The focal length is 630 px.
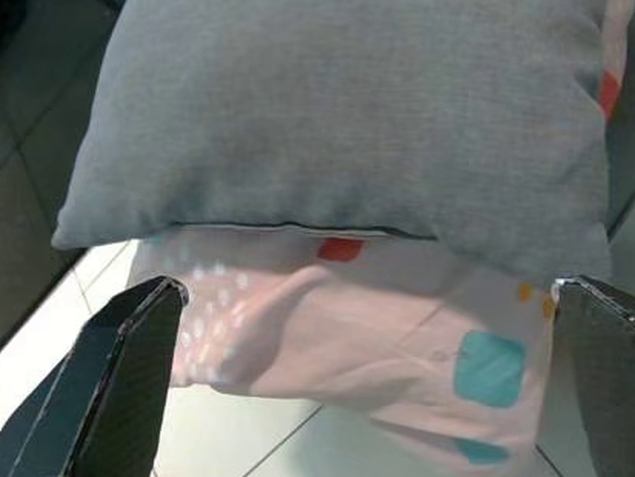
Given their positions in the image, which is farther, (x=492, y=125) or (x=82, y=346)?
(x=492, y=125)

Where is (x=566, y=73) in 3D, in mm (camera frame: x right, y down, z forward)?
(121, -81, 298)

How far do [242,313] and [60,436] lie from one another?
15.70 inches

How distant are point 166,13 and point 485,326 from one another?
29.3 centimetres

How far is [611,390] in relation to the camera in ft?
0.304

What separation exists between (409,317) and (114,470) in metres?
0.350

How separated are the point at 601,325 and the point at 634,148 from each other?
1.422 ft

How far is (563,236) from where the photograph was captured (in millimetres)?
282

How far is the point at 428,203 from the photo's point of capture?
12.03 inches

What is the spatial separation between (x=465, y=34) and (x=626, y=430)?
0.865 feet

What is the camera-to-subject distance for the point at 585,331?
10.1 centimetres

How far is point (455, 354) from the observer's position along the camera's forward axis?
1.361 ft

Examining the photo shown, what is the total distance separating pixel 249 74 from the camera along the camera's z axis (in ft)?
1.171

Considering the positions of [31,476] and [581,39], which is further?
[581,39]

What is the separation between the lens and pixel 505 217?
0.947 ft

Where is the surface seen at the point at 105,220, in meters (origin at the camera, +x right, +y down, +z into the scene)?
(-0.147, -0.013, 0.434)

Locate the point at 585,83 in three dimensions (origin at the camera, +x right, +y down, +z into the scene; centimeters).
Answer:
(13.2, -7.6, 30.1)

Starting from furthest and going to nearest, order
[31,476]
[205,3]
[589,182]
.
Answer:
[205,3] → [589,182] → [31,476]

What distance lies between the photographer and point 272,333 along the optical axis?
1.500 feet

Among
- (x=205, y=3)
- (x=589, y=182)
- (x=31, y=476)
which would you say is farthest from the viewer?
(x=205, y=3)

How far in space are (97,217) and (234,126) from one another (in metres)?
0.137

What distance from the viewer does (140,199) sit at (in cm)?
40.6

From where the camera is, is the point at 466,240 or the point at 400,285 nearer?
the point at 466,240
